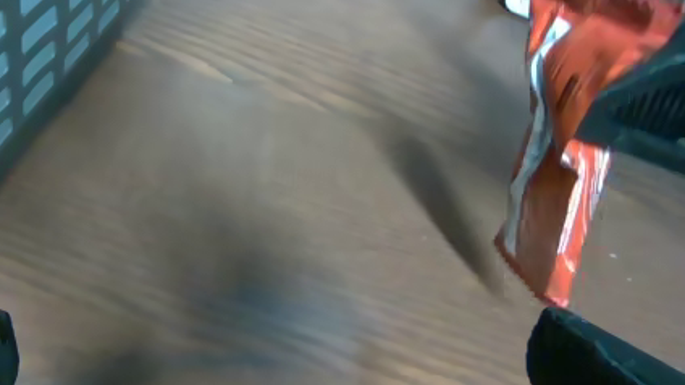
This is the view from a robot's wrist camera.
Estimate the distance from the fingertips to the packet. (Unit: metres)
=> 0.172 m.
